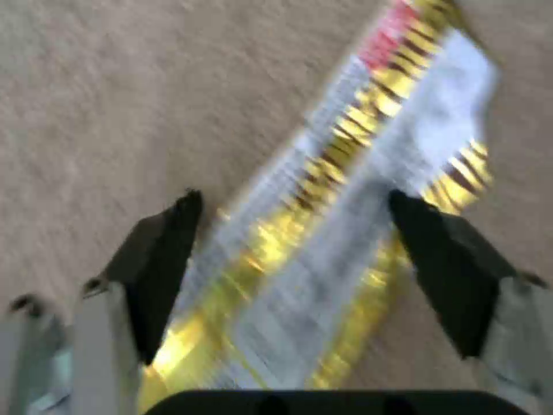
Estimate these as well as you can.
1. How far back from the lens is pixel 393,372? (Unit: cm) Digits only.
13.2
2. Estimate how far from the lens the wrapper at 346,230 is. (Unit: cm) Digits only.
12.9
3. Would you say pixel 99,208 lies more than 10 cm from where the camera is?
Yes.
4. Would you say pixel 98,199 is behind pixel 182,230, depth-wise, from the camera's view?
Yes.
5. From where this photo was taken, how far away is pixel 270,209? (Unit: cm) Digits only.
12.9
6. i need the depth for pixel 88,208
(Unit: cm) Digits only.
13.5
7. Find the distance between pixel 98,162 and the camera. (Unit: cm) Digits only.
13.6
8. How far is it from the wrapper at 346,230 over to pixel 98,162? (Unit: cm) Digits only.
12.1
